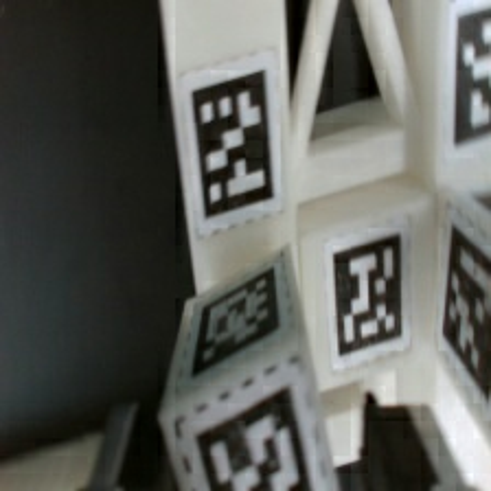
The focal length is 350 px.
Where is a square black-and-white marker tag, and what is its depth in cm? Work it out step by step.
Pixel: (231, 143)
Opposite edges: (183, 146), (279, 141)
Size in pixels = √((279 − 183)² + (146 − 141)²) = 96 px
True size ≈ 2.6 cm
Depth = focal length × true size ÷ size in pixels = 350 × 2.6 ÷ 96 = 9.5 cm
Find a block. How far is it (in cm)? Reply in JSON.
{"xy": [242, 410], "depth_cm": 7.0}
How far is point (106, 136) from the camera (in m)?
0.19
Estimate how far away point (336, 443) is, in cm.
20.5
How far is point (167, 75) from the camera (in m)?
0.19
